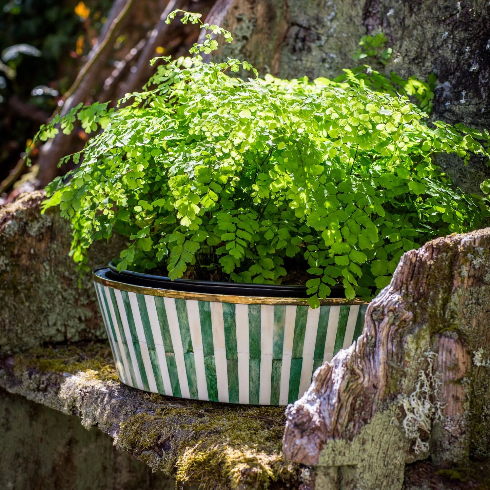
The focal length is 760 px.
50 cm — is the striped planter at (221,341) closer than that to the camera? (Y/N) N.
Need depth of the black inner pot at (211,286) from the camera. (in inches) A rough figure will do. 43 in from the camera.
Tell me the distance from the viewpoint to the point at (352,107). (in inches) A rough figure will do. It's roughly 41 in from the lens.
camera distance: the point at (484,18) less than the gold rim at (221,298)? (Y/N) N.
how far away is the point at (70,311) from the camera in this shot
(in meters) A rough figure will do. Around 1.53 m.
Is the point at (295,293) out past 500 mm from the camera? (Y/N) Y.
